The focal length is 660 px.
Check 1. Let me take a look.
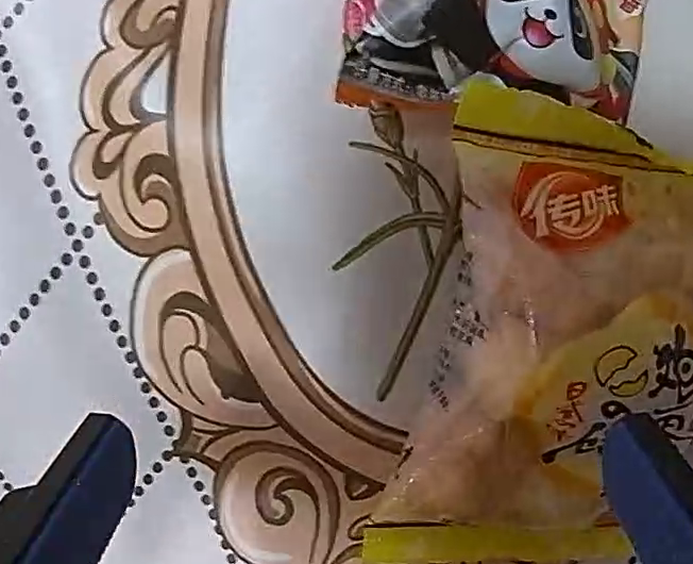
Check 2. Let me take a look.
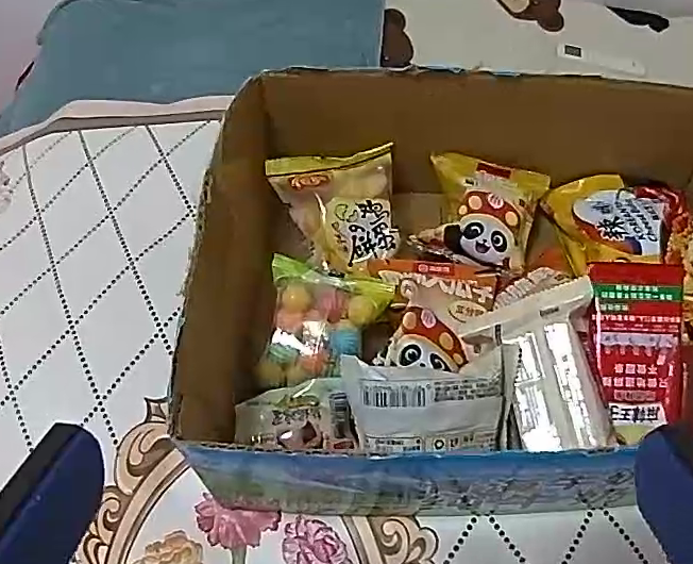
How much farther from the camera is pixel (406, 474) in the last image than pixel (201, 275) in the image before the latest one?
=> 107 mm
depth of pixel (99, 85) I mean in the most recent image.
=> around 1052 mm
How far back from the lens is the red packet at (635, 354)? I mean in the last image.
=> around 332 mm
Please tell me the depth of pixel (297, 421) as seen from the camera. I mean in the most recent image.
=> around 328 mm
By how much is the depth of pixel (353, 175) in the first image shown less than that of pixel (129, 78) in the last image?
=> 901 mm
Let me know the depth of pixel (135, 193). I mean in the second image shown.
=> around 470 mm
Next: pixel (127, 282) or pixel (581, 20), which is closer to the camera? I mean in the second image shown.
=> pixel (127, 282)
